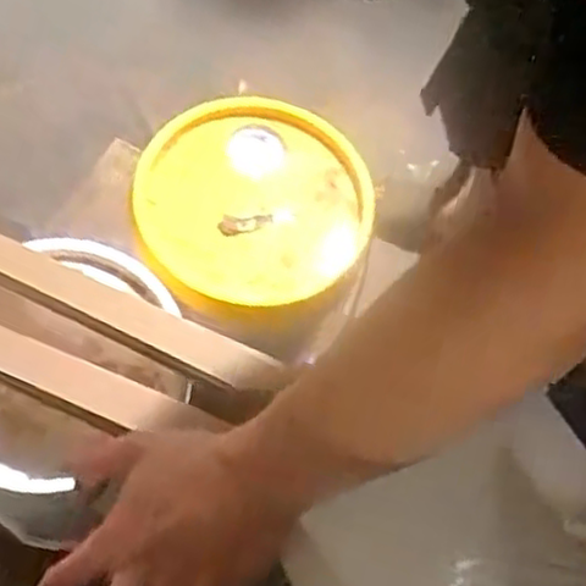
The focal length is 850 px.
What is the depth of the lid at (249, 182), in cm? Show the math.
Opposite edges: (130, 202), (374, 202)
True span ≈ 30.5 cm
Span in the image = 374 − 130 = 244 px
Distance = focal length × true span / span in the image = 850 × 30.5 / 244 = 106.2 cm
